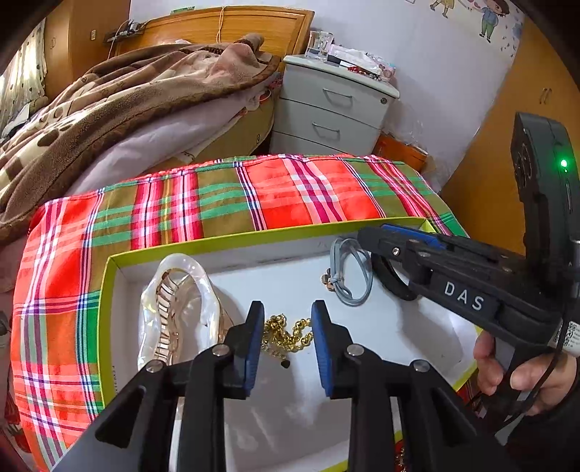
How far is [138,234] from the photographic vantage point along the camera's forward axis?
0.158m

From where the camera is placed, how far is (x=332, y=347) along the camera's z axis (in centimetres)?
8.1

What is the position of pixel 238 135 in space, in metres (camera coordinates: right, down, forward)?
(-0.144, -0.344, 0.599)

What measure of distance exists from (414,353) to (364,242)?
0.101m

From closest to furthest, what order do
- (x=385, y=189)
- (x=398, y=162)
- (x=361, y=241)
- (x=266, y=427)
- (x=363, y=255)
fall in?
(x=266, y=427) → (x=361, y=241) → (x=363, y=255) → (x=385, y=189) → (x=398, y=162)

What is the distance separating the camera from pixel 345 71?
0.541m

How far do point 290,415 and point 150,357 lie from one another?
87 mm

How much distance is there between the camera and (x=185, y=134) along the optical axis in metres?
0.377

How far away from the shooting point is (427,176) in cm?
112.0

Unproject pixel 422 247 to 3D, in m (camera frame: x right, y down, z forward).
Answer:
(0.077, -0.002, 0.109)

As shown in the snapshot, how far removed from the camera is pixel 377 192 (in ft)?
0.800

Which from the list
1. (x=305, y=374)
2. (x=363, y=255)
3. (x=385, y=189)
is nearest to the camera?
(x=305, y=374)

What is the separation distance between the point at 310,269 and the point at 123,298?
0.141m

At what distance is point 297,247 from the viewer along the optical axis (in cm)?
16.6

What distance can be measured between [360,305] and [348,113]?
0.722 metres

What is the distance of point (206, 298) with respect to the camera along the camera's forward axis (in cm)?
10.6

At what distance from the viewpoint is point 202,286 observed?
0.368ft

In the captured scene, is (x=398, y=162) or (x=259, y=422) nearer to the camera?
(x=259, y=422)

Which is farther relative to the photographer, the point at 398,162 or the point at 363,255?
the point at 398,162

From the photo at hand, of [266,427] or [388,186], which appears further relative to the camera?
[388,186]

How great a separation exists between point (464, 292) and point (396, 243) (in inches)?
2.31

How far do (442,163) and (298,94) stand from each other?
0.959 m

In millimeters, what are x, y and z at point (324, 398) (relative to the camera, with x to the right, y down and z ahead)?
(24, 94, 118)
